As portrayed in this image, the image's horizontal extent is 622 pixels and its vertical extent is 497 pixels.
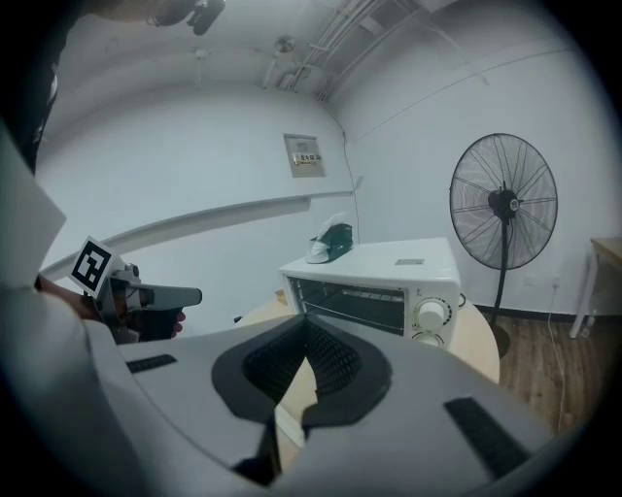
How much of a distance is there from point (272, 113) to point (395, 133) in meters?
1.390

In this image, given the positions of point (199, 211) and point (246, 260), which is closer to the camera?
point (199, 211)

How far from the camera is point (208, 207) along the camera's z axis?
109.0cm

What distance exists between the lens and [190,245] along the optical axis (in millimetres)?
1137

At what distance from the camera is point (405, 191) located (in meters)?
1.314

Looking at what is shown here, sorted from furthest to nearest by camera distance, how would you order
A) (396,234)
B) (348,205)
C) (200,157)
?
(348,205) → (396,234) → (200,157)

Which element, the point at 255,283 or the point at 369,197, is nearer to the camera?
the point at 255,283

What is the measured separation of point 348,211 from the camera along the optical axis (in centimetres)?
185.4

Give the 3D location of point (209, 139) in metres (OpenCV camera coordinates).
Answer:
(-0.943, -1.011, 1.051)

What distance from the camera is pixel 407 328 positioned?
193 mm

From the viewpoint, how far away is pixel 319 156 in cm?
165.2

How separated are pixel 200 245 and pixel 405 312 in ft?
4.988

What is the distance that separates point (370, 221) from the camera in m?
1.761

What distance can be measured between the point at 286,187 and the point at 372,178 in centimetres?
103.8

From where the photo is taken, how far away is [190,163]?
39.09 inches

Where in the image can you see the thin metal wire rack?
[367,303]

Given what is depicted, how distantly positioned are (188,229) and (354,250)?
4.724 ft

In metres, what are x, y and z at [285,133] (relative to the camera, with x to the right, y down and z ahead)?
(-0.269, -1.277, 1.420)
